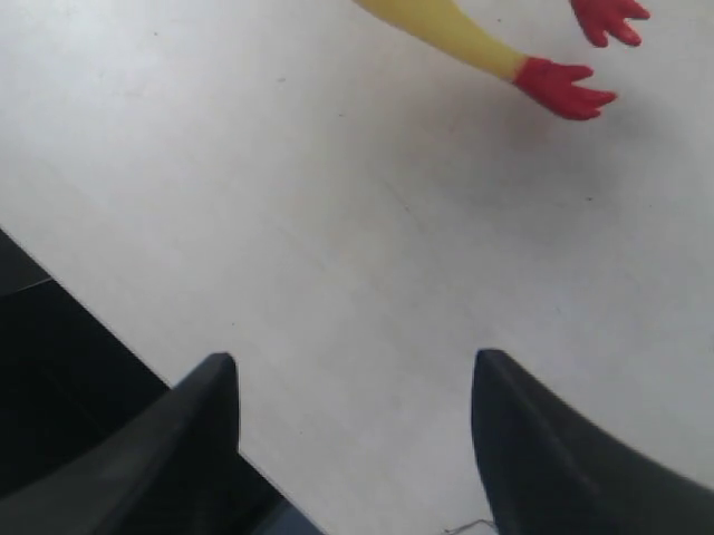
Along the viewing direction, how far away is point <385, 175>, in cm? Estimated at 30 centimetres.
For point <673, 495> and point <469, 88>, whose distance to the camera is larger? Looks like point <469, 88>.
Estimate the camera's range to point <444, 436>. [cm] Estimated at 28 centimetres.
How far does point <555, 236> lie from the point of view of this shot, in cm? I'd say 29 centimetres.
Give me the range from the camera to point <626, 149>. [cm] It's roughly 29 centimetres from the lens.
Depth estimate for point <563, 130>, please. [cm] I'd estimate 30 centimetres.
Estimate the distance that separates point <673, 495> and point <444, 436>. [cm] Close to 22 centimetres.
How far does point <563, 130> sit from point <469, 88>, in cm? Approximately 6 centimetres.
